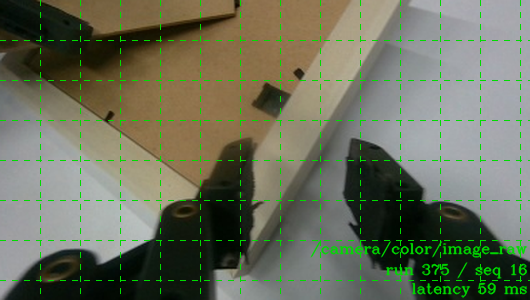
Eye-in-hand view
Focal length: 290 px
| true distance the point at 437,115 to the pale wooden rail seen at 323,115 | 9.5 cm. |
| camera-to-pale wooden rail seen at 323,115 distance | 11.6 cm. |
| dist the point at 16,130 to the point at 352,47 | 24.5 cm. |
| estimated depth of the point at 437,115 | 16.9 cm. |
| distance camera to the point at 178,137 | 15.3 cm. |
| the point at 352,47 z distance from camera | 12.9 cm. |
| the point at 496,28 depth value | 19.5 cm. |
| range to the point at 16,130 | 22.2 cm. |
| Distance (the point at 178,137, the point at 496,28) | 21.9 cm. |
